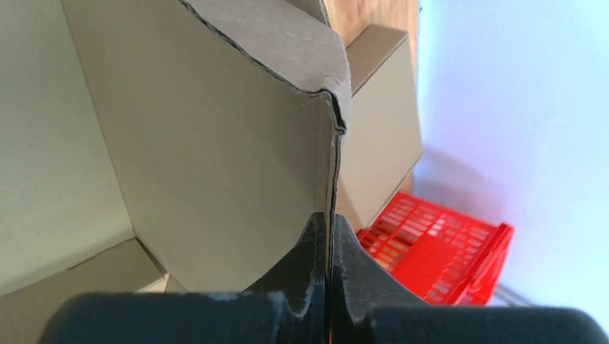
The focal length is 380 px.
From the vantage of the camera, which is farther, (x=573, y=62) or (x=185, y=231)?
(x=573, y=62)

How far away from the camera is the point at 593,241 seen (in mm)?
640

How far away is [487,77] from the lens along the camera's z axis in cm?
60.6

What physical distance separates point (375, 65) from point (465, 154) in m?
0.37

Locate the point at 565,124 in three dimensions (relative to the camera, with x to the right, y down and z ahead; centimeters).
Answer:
(40.0, -7.3, 55.8)

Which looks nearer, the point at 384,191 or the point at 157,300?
the point at 157,300

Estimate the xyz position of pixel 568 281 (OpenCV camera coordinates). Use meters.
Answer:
(0.537, 0.223, 0.735)

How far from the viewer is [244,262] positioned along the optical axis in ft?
0.76

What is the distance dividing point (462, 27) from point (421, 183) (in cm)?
39.3

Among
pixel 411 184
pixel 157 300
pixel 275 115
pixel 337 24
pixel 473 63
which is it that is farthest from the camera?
pixel 411 184

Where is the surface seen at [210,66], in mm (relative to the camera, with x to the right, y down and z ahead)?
(-43, -49, 183)

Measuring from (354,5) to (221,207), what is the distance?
0.37 metres

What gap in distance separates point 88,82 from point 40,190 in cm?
9.4

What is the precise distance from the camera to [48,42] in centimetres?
27.6

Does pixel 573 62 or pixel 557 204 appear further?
pixel 557 204

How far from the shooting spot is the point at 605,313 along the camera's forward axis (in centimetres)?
71.4

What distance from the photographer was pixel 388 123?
544mm

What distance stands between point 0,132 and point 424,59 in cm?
60.6

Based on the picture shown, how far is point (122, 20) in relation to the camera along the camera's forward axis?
23.0 centimetres

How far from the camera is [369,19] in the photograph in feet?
1.70

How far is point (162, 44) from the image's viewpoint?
0.683 ft

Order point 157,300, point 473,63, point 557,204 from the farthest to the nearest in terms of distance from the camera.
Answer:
point 557,204
point 473,63
point 157,300

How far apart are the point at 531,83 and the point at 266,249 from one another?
1.762 feet
